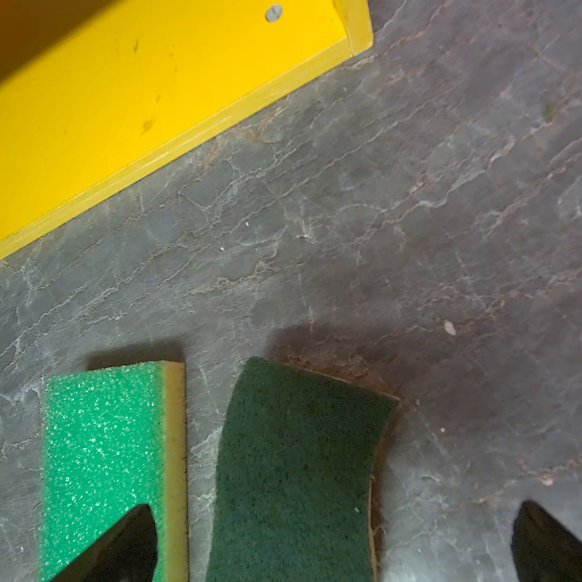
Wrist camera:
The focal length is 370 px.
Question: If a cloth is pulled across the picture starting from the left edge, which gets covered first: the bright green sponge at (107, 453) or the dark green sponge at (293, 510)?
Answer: the bright green sponge

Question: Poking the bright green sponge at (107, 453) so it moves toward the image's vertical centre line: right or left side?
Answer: left

